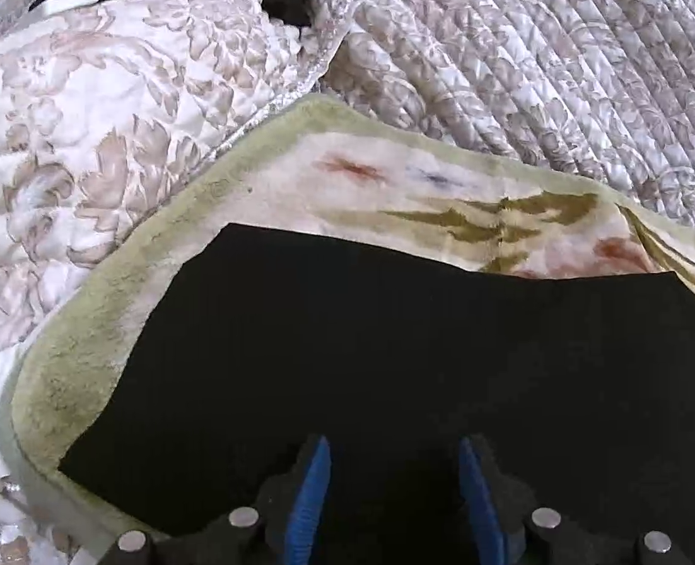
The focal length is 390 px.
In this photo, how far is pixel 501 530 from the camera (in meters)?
0.06

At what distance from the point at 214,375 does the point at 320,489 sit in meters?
0.07

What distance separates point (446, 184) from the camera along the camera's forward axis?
329mm

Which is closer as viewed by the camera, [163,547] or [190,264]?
[163,547]

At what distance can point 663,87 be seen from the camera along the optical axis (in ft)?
1.14

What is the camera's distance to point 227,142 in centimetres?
30.6

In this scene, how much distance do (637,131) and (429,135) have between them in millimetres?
293

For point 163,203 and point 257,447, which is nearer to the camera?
point 257,447

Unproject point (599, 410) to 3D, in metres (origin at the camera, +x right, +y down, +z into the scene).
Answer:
(0.108, 0.052, 0.133)

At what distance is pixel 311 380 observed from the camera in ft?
0.46

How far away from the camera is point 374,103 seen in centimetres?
46.2

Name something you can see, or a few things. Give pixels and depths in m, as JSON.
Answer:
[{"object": "quilted floral bedspread", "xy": [586, 46], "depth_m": 0.370}, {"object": "green-edged floral blanket", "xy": [81, 362], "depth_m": 0.139}]

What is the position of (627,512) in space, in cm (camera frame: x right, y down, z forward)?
(10.4, 8.3, 9.7)

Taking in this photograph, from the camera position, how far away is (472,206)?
0.30 metres

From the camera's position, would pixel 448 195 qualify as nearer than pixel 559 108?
Yes

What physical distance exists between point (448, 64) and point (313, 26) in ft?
0.58

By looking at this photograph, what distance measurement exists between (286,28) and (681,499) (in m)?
0.56

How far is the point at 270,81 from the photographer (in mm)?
370
